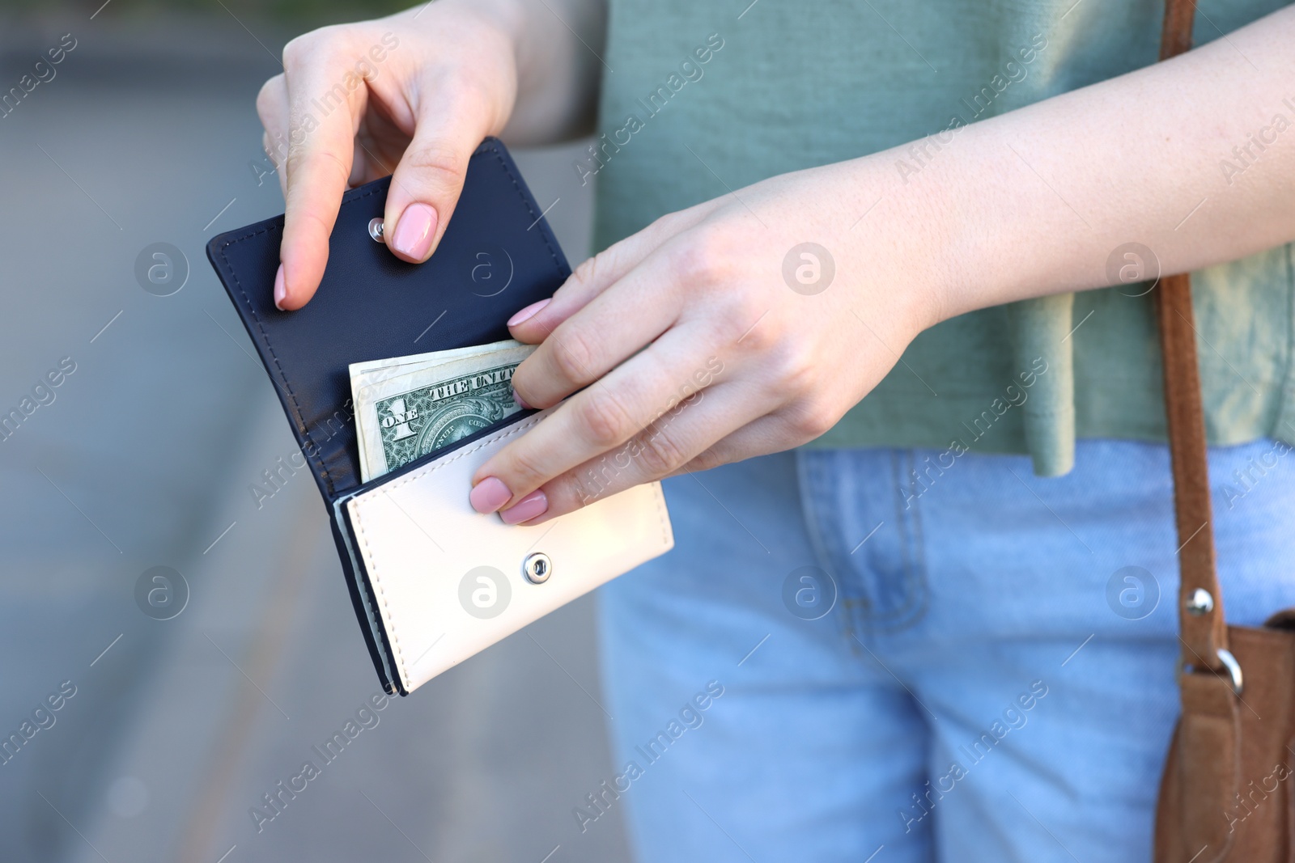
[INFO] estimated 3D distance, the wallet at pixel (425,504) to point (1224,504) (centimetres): 25
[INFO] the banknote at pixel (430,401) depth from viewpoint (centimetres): 35
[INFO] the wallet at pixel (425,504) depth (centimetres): 34
